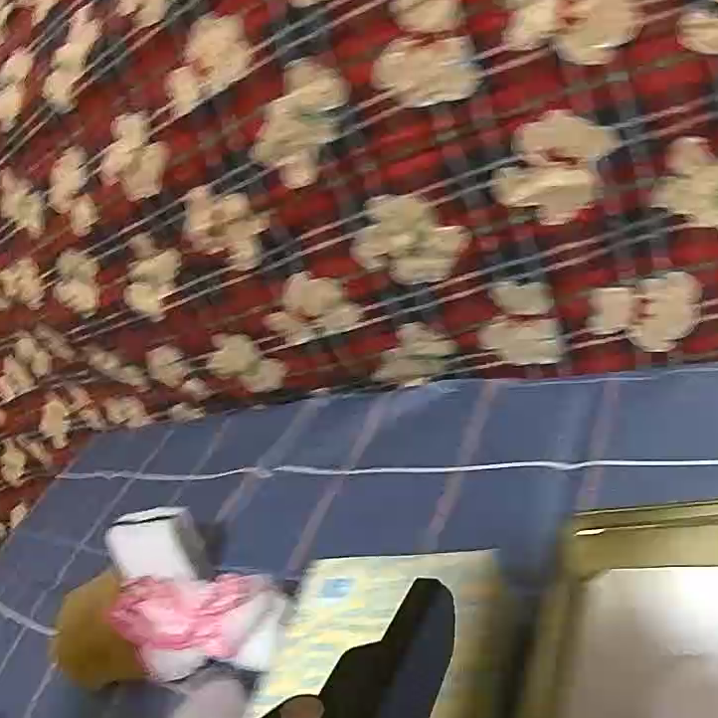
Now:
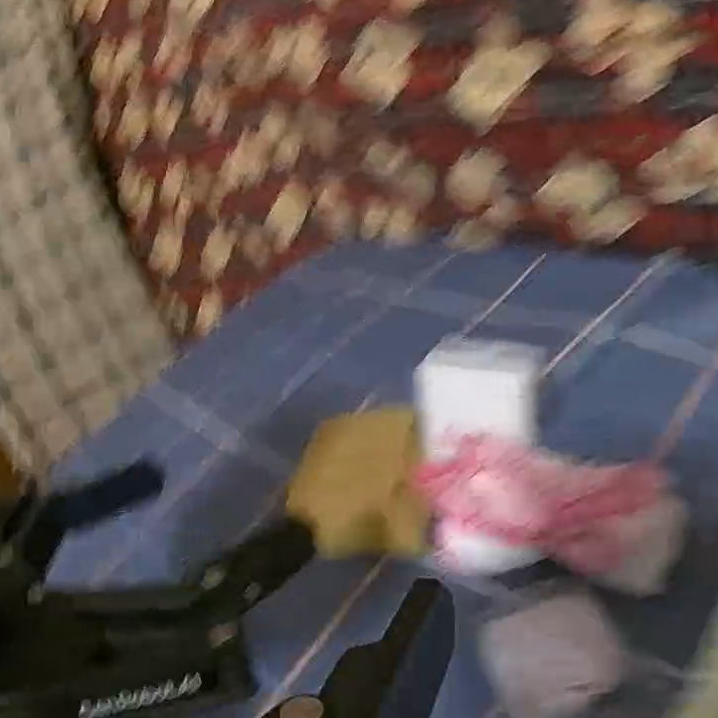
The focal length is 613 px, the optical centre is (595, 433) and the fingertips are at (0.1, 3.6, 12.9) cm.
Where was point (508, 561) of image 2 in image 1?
[186, 665]
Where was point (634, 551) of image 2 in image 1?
[249, 636]
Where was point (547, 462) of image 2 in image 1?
[192, 583]
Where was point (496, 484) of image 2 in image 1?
[156, 608]
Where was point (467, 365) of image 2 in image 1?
[135, 524]
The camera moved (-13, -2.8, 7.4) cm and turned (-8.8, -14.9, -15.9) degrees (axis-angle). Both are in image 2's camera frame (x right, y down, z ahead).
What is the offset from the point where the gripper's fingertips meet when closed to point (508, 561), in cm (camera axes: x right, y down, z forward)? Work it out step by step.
Same point in image 1: (186, 665)
Lens distortion: too large to triangulate
Depth by eye ~ 25.1 cm
Right of the camera ~ -3.6 cm
Down from the camera ~ 5.4 cm
Offset = (right, down, depth) - fingertips = (-3.6, 5.4, 25.1) - (0.1, 3.6, 12.9) = (-3.7, 1.8, 12.2) cm
Would the fingertips close on that exact spot? no
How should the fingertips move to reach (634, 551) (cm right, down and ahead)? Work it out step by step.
Same point in image 1: (249, 636)
Lens distortion: too large to triangulate
Depth by eye ~ 22.7 cm
Right of the camera = (x - centre x) * depth / focal length = (634 - 595) * 22.7 / 613 = 1.4 cm
Down from the camera = (y - centre y) * depth / focal length = (551 - 433) * 22.7 / 613 = 4.4 cm
Offset = (right, down, depth) - fingertips = (1.4, 4.4, 22.7) - (0.1, 3.6, 12.9) = (1.3, 0.8, 9.8) cm
Would the fingertips close on that exact spot? no
